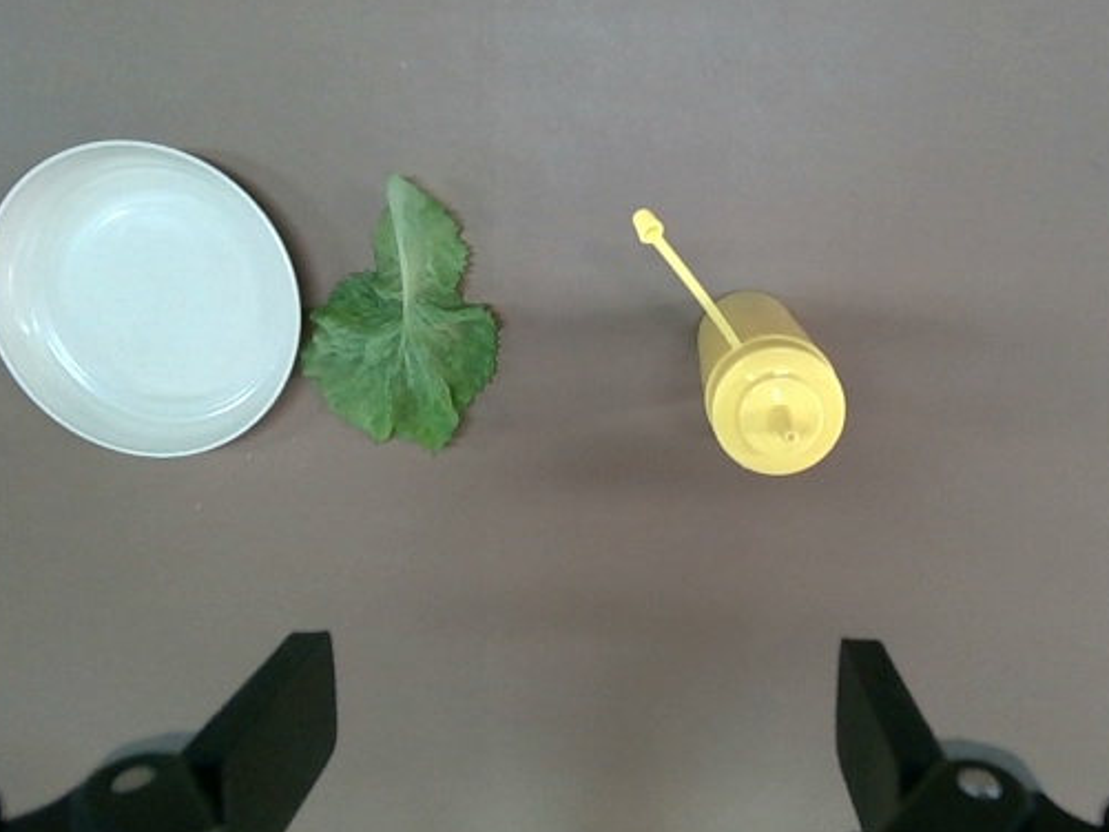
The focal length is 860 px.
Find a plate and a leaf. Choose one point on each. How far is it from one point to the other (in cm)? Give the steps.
Plate: pixel (142, 304), depth ~ 54.8 cm
Leaf: pixel (397, 355), depth ~ 53.7 cm
Offset across the image ~ 17.2 cm
Depth offset = 54.8 - 53.7 = 1.1 cm
Straight-line distance = sqrt(offset across the image**2 + depth offset**2) = sqrt(17.2**2 + 1.1**2) = 17.2 cm
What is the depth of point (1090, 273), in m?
0.54
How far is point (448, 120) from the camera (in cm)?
52.6
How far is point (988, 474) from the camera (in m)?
0.57
